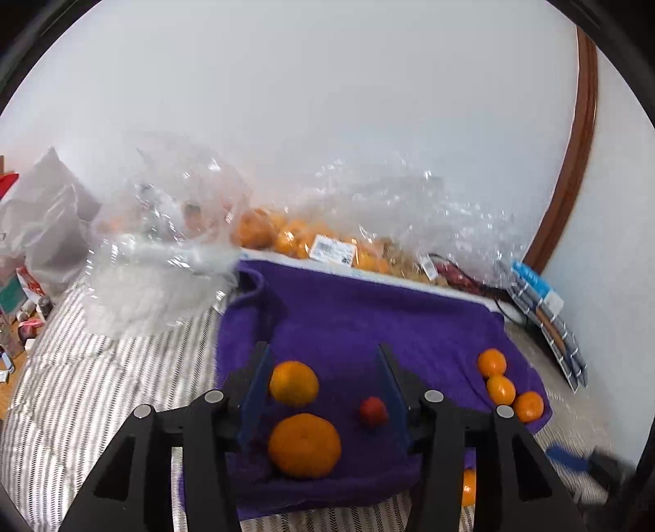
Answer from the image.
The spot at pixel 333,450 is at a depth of 12.1 cm.
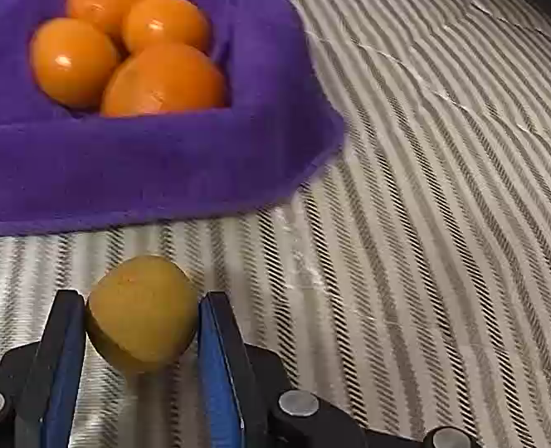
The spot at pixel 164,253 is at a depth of 15.3 cm.
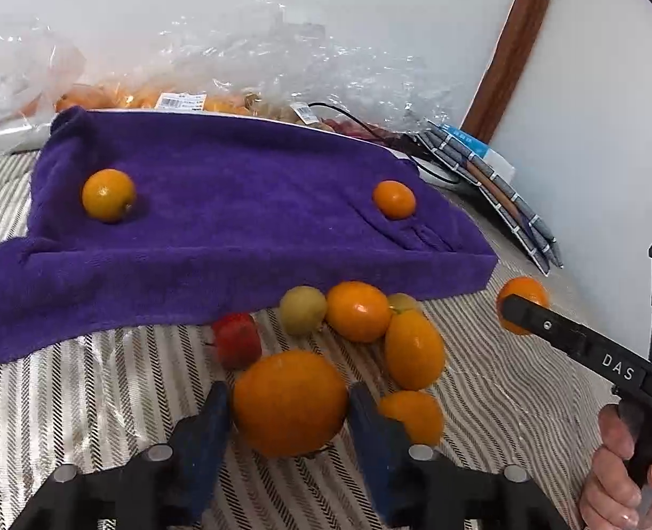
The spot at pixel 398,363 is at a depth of 15.4 cm.
